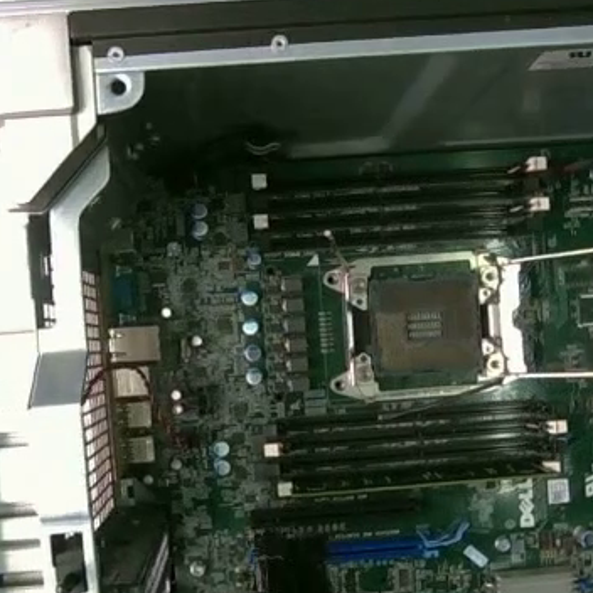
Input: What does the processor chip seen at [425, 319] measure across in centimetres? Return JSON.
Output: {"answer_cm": 5.8}
